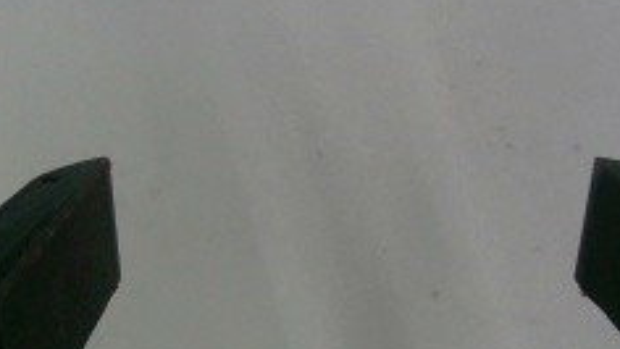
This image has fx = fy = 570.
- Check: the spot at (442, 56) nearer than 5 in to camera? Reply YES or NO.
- NO
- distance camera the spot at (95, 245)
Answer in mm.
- The spot at (95, 245) sits about 88 mm away.
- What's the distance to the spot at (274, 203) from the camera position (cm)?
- Maybe 19.3 cm.
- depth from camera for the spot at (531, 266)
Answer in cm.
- The spot at (531, 266) sits about 18.6 cm away.
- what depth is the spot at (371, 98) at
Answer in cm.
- It's about 18.9 cm away.
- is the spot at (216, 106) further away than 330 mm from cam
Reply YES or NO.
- NO
